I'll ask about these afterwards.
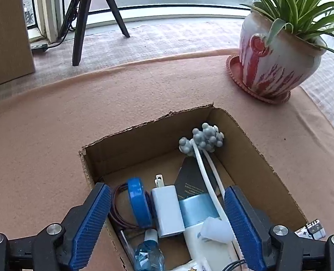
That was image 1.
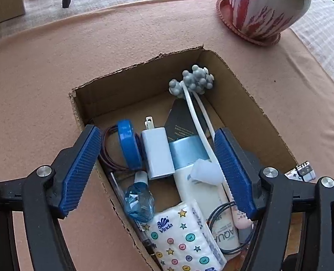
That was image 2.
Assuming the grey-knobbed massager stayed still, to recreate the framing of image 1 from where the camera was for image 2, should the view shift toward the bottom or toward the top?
toward the top

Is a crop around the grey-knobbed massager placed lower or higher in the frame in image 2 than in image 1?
higher

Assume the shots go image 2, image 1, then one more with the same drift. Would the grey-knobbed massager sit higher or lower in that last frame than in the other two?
lower

